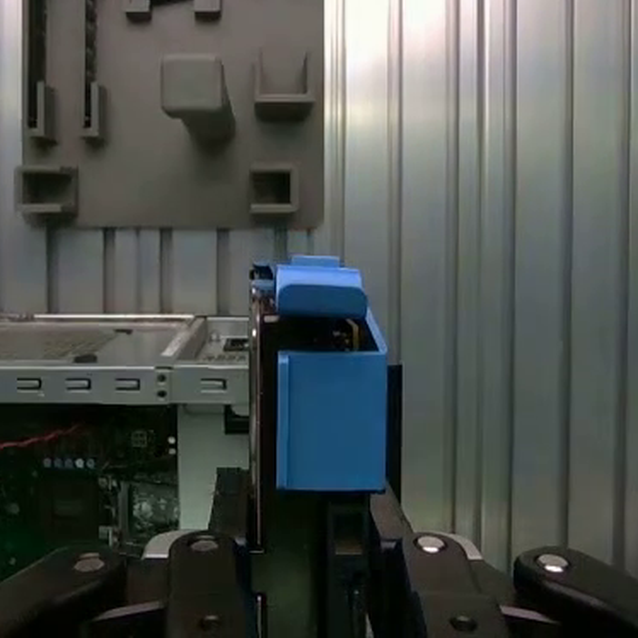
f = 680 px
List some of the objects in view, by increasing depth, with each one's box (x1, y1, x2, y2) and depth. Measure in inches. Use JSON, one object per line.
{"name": "round silver metal part", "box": [536, 554, 570, 575], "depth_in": 4.1}
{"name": "round silver metal part", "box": [416, 534, 445, 554], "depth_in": 4.4}

